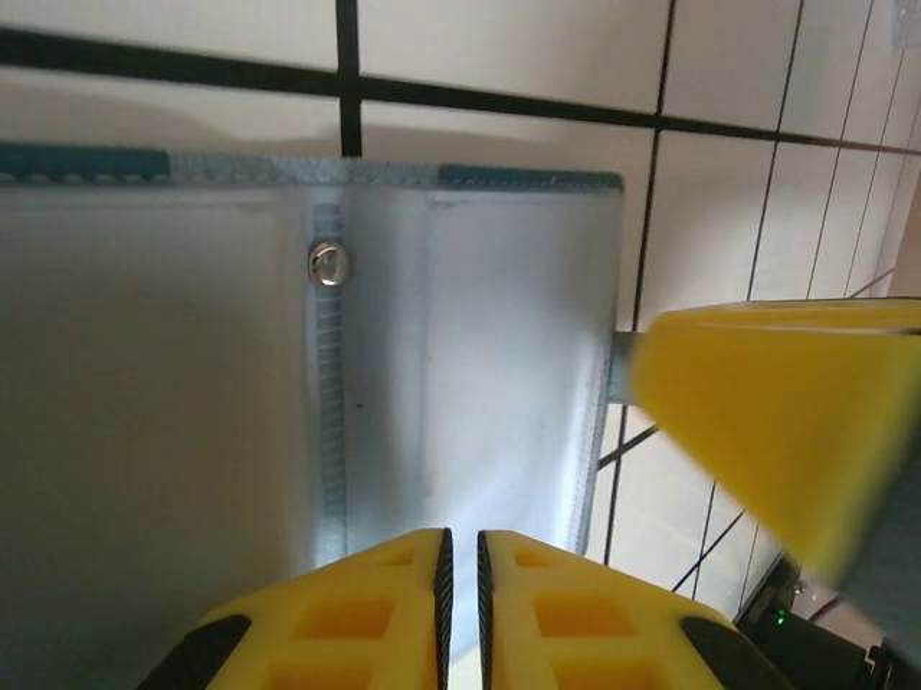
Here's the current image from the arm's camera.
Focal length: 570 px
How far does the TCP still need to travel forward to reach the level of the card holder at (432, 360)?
0.022 m
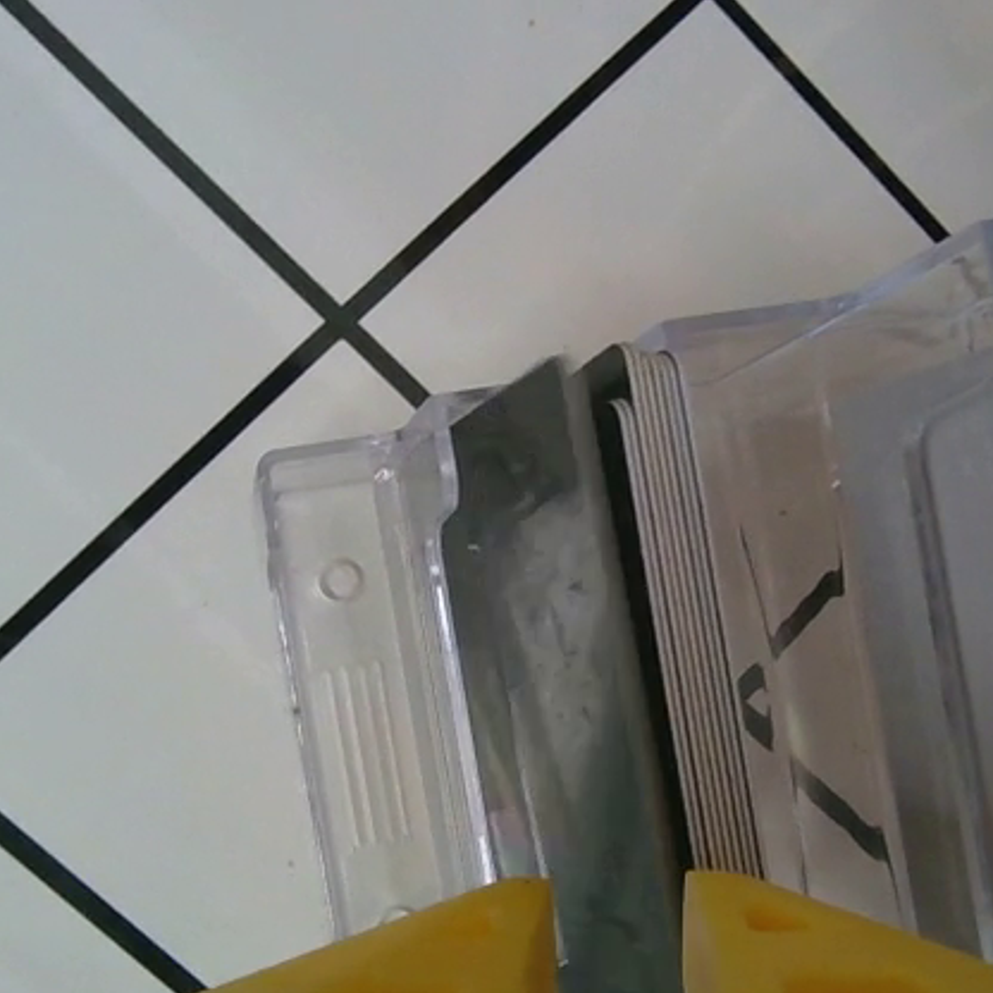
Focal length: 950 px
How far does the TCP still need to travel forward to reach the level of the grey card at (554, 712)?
0.022 m
